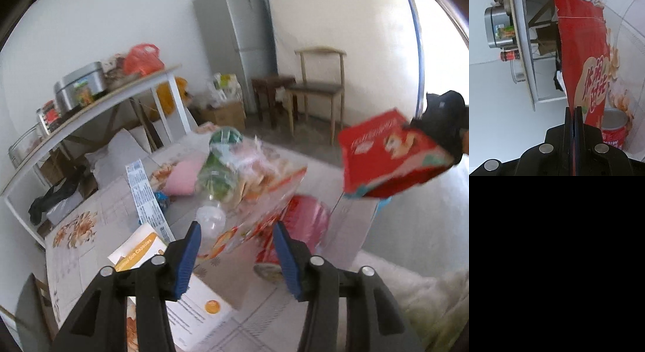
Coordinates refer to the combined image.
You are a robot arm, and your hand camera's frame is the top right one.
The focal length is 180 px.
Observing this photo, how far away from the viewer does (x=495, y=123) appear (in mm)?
1917

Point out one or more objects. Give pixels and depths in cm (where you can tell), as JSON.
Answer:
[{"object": "red can", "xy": [614, 128], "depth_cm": 27.2}, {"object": "flat red snack package", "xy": [585, 42]}]

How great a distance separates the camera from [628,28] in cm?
24.3

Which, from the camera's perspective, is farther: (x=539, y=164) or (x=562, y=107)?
(x=562, y=107)

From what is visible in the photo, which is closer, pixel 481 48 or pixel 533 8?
pixel 533 8

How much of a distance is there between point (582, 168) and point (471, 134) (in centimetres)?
205.6

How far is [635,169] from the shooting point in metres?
0.072

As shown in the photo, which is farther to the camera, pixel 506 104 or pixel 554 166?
pixel 506 104

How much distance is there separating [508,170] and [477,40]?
2.463m

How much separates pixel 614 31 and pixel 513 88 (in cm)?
206.3

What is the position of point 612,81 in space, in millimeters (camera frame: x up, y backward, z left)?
(11, -328, -106)

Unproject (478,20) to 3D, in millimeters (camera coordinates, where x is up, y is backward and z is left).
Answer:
(823, -1986, 1011)

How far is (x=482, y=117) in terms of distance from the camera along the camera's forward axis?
1.961 meters

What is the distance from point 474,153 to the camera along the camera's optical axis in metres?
1.683

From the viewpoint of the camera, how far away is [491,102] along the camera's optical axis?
2.093 metres

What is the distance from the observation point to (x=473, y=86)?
224.9 centimetres

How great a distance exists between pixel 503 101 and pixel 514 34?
133.1cm

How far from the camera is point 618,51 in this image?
28.1 centimetres
